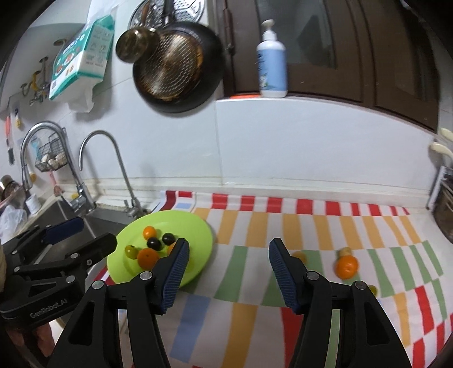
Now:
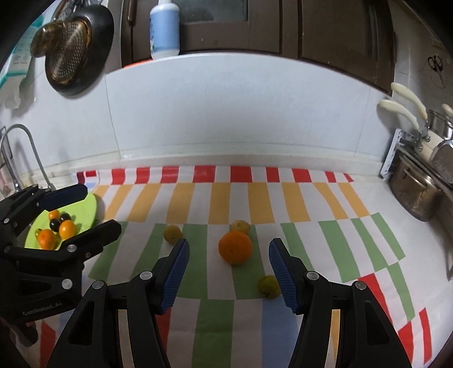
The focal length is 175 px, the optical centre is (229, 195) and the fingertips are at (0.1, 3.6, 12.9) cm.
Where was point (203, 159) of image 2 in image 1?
[304, 193]
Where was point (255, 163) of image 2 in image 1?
[342, 199]
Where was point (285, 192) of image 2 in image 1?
[365, 224]
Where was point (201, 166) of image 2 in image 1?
[300, 199]
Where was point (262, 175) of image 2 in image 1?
[347, 210]
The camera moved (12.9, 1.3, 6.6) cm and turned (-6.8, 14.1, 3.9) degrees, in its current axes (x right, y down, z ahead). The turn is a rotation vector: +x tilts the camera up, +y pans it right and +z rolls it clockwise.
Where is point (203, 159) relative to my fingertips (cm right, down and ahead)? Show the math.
In image 1: (304, 193)
Lens distortion: too large to triangulate
Depth by eye ≈ 35.2 cm
Right of the camera ≈ -5.4 cm
Down from the camera ≈ -7.3 cm
From the fingertips = (right, down, depth) − fingertips = (-5.4, -7.3, 35.2) − (0.1, 3.6, 12.9) = (-5.5, -10.9, 22.3) cm
Between the fingers? no
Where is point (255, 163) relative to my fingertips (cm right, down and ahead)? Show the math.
In image 1: (342, 199)
Lens distortion: too large to triangulate
Depth by eye ≈ 36.3 cm
Right of the camera ≈ 5.6 cm
Down from the camera ≈ -6.6 cm
From the fingertips = (right, down, depth) − fingertips = (5.6, -6.6, 36.3) − (0.1, 3.6, 12.9) = (5.5, -10.2, 23.4) cm
Between the fingers? no
